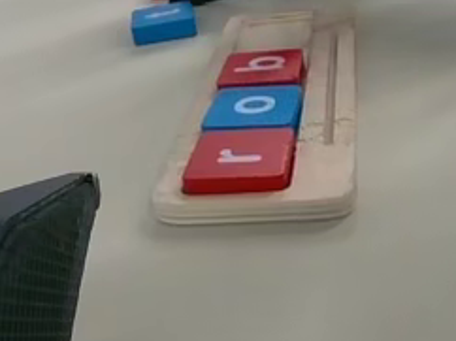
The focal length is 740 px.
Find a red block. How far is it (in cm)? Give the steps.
Location: (232, 162)
Endpoints: (189, 164), (293, 159)
Size in pixels = √((293 - 189)² + (164 - 159)²) = 104 px
Real size ≈ 3.4 cm
Depth = focal length × real size / size in pixels = 740 × 3.4 / 104 = 24.2 cm
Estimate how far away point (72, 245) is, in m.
0.09
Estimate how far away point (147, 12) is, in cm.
37.7
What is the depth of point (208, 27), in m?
0.39
